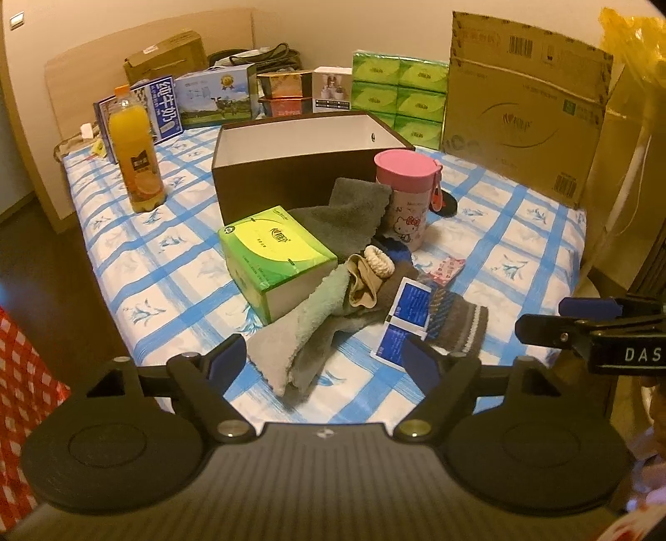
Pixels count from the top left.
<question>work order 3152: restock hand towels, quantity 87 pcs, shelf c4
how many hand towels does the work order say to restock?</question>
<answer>it says to restock 87 pcs.</answer>
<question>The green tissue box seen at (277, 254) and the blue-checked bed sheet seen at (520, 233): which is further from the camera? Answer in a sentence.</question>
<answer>In terms of distance to the camera, between the green tissue box seen at (277, 254) and the blue-checked bed sheet seen at (520, 233) the larger belongs to the blue-checked bed sheet.</answer>
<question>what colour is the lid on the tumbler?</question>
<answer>the tumbler's lid is pink.</answer>
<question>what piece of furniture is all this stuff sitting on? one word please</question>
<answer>table</answer>
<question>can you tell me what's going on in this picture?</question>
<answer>a gripper is facing a cloth-covered table with a pile of small towels, boxes, a bottle of orange drink and a cup on it.</answer>
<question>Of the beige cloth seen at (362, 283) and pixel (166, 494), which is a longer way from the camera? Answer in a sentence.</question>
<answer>Of the beige cloth seen at (362, 283) and pixel (166, 494), the one with the larger depth is the beige cloth seen at (362, 283).</answer>
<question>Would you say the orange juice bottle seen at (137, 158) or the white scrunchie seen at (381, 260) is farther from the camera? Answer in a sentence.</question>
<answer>Of the orange juice bottle seen at (137, 158) and the white scrunchie seen at (381, 260), the one farther from the camera is the orange juice bottle.</answer>
